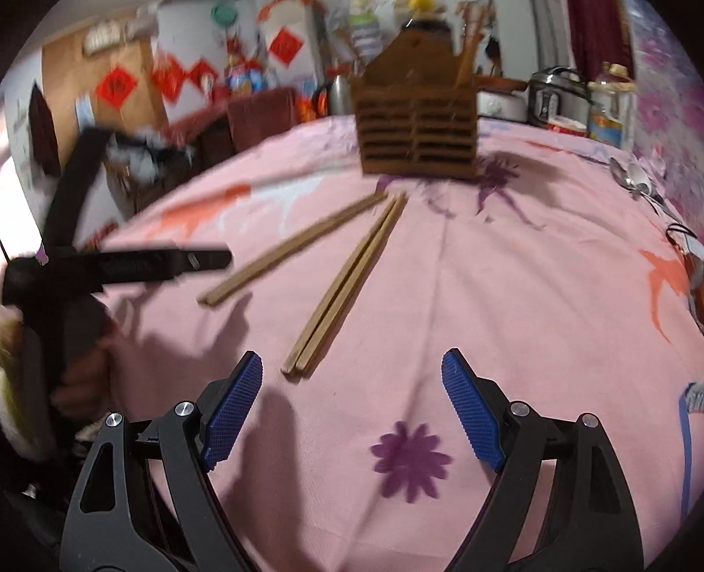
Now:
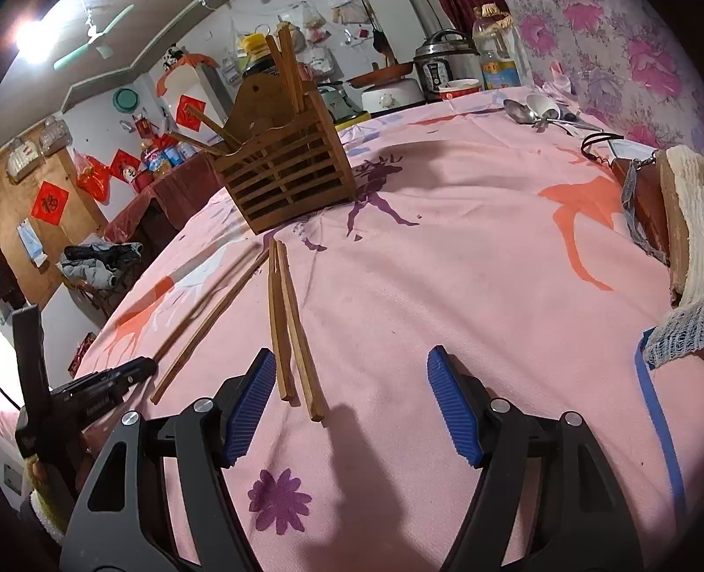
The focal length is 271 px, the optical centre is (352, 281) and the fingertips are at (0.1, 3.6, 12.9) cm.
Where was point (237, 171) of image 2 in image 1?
[372, 108]
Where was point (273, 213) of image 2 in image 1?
[392, 163]
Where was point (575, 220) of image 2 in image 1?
[661, 284]
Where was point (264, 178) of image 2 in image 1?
[396, 126]
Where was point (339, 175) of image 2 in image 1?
[472, 157]
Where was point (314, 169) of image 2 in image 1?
[449, 140]
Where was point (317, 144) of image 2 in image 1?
[461, 119]
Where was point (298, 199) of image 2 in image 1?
[423, 160]
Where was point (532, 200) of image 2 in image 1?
[634, 253]
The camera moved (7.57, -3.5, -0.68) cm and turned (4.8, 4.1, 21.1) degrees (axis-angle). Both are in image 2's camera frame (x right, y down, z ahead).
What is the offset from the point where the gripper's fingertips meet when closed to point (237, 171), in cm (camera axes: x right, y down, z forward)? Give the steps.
In image 1: (372, 108)
Lens distortion: too large to triangulate
Depth ≈ 28.6 cm
Right of the camera ≈ -13.9 cm
Down from the camera ≈ -13.2 cm
Offset = (right, down, depth) - fingertips = (-13.9, -13.2, 28.6) - (0.1, 3.6, 12.9) = (-14.0, -16.8, 15.7) cm
Would the fingertips close on that exact spot? no
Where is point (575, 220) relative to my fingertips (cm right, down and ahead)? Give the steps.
In image 1: (661, 284)
Lens distortion: too large to triangulate
Depth ≈ 13.7 cm
Right of the camera ≈ 15.4 cm
Down from the camera ≈ -4.2 cm
Offset = (right, down, depth) - fingertips = (15.4, -4.2, 13.7) - (0.1, 3.6, 12.9) = (15.3, -7.8, 0.8) cm
Would the fingertips close on that exact spot? no
